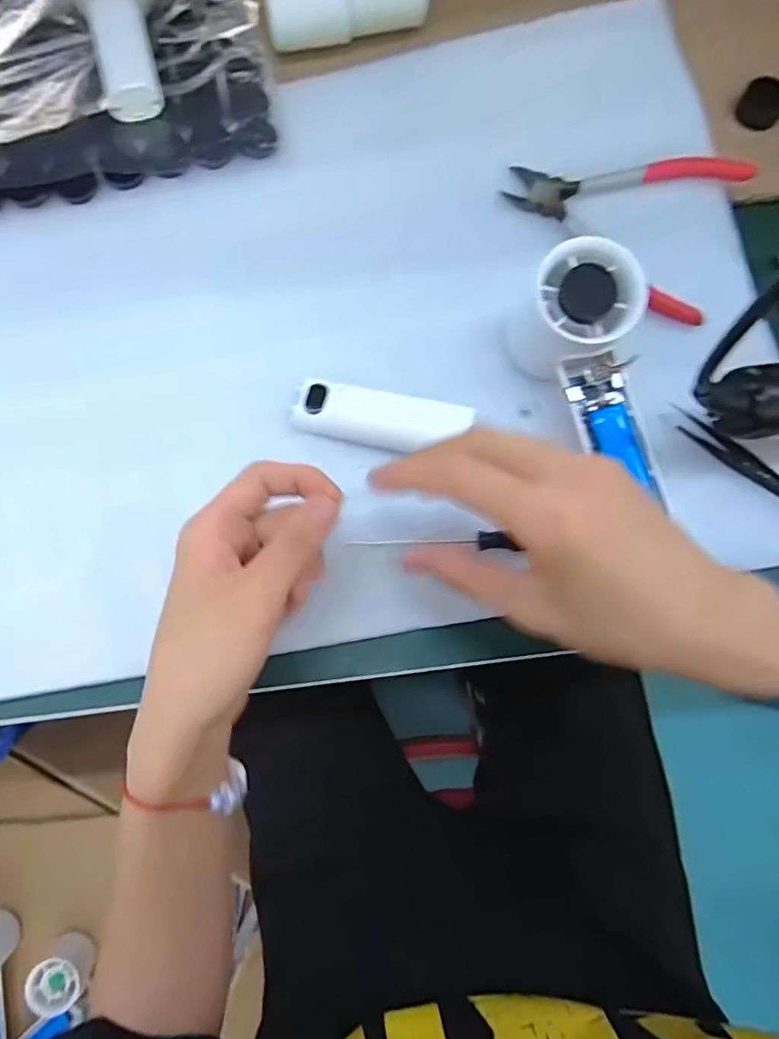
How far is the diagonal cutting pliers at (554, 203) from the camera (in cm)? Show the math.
Edges: (508, 169), (757, 169)
Real size across the line of sight ≈ 15.7 cm
Size in the image = 757 − 508 = 249 px
Focal length ≈ 550 px
Distance from the camera = focal length × real size ÷ size in the image = 550 × 15.7 ÷ 249 = 34.7 cm
